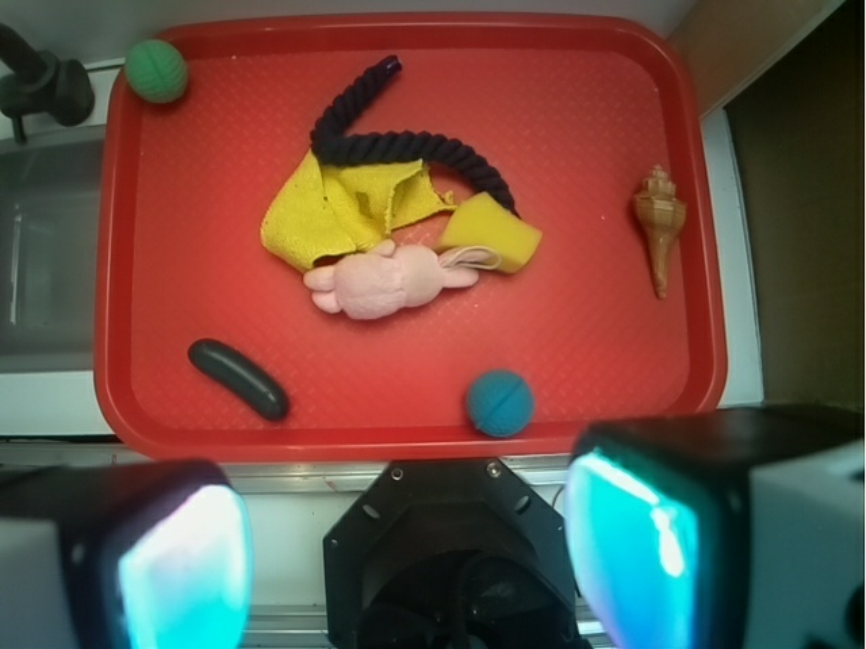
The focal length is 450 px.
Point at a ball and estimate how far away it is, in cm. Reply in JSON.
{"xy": [499, 403], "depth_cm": 26.6}
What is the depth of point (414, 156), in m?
0.28
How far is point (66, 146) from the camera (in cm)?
30.6
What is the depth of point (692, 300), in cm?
29.9
